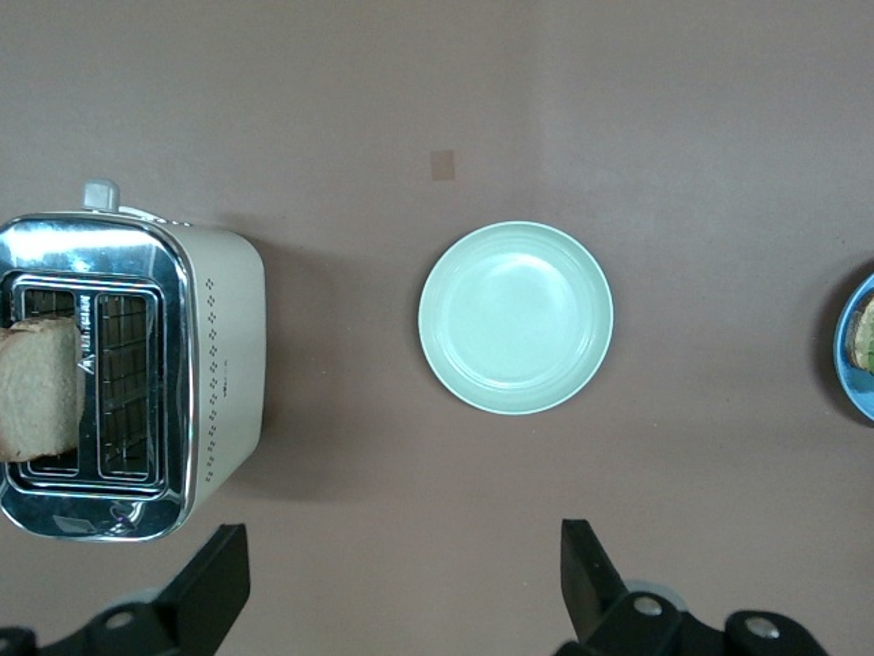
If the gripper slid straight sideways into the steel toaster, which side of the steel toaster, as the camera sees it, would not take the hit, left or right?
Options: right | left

left

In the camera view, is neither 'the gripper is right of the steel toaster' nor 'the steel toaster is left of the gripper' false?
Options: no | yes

yes

